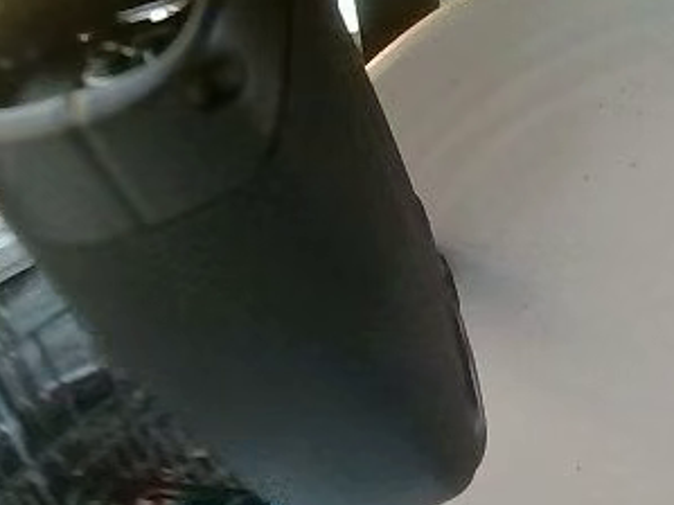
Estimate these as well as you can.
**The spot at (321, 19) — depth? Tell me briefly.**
Roughly 56 mm from the viewpoint.

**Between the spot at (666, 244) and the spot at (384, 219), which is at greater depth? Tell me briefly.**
Probably the spot at (666, 244).

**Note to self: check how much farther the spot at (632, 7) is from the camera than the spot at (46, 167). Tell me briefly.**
Looks like 27 mm.

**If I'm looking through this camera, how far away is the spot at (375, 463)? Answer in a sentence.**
The spot at (375, 463) sits about 81 mm away.

